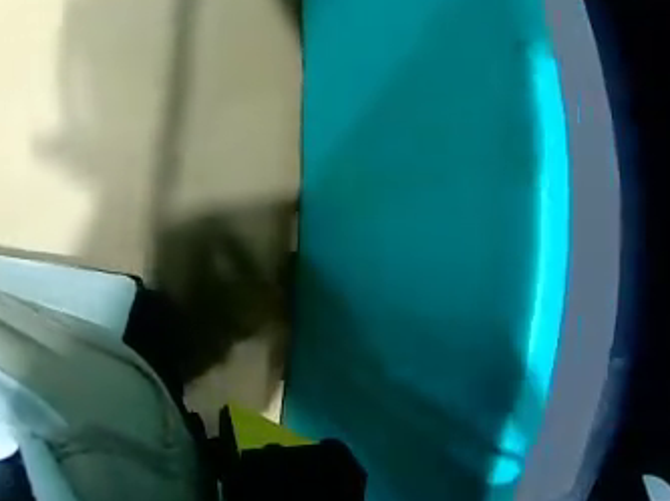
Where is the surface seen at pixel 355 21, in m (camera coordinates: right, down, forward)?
(0.012, -0.079, 0.134)

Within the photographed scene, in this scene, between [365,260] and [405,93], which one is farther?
[365,260]

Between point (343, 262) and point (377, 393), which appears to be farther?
point (343, 262)

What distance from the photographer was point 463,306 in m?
0.083

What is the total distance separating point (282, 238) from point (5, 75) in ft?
0.492

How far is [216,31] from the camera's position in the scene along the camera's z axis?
17.4cm

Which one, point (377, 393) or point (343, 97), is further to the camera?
point (343, 97)

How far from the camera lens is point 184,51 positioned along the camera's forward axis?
16.8 centimetres

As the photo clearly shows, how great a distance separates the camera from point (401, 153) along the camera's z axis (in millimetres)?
109

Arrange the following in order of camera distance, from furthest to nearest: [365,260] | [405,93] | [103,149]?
[103,149] > [365,260] > [405,93]

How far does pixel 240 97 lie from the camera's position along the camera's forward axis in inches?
7.01

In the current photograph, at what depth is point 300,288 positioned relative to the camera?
0.181 m

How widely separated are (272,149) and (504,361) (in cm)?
14.2

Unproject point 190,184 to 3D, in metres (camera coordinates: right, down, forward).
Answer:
(-0.060, -0.028, 0.170)

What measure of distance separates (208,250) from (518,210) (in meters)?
0.135

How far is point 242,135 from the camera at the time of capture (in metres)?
0.178

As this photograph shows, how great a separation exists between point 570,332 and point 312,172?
22.6 cm

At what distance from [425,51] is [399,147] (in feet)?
0.086

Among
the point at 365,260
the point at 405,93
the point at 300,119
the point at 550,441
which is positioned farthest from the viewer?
the point at 550,441

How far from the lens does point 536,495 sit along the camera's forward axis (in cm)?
27.2

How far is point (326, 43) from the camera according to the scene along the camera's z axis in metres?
0.160

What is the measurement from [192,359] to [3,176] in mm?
117

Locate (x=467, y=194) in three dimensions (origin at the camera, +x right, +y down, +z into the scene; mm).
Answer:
(27, -11, 83)
